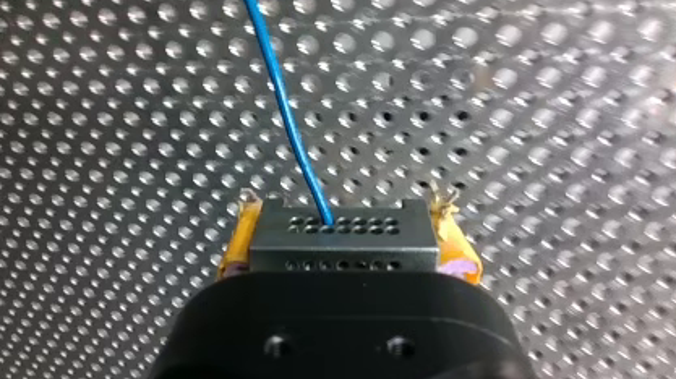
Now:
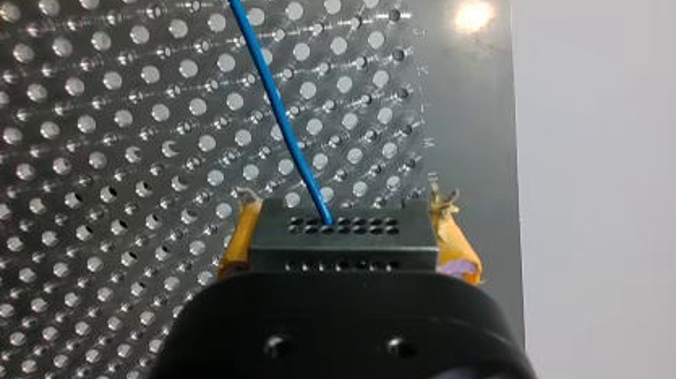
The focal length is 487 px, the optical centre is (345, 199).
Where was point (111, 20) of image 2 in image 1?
out of view
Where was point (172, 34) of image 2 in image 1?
out of view
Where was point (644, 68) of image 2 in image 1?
out of view
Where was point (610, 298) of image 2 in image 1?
out of view
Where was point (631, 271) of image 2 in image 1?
out of view
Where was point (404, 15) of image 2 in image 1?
out of view
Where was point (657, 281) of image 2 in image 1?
out of view
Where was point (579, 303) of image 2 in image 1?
out of view
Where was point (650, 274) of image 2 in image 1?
out of view
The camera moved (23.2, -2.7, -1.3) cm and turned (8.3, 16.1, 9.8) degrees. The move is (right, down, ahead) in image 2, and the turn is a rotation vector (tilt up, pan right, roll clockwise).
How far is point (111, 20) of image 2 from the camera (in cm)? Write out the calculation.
In image 1: out of view, so can't triangulate
Depth ≈ 27.8 cm
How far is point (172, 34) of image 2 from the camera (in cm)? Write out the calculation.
In image 1: out of view, so can't triangulate
Depth ≈ 28.2 cm
